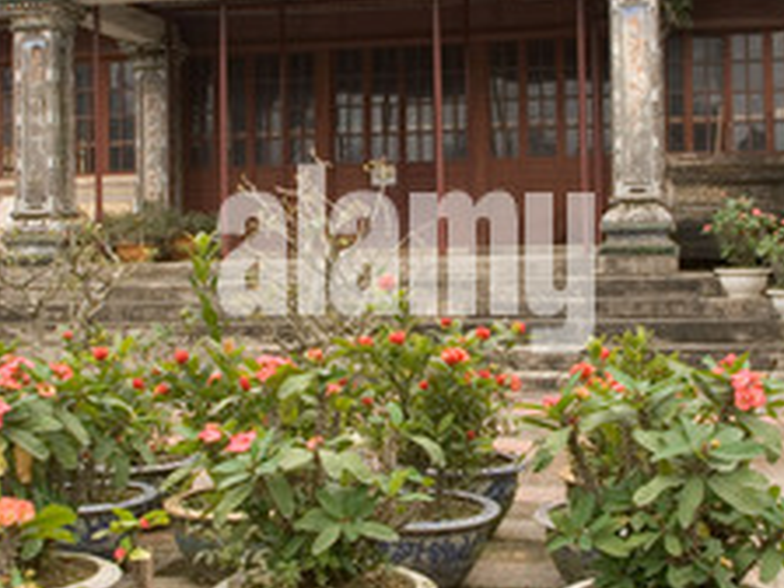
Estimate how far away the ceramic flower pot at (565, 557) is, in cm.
475.8
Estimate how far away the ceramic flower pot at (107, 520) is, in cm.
480.5
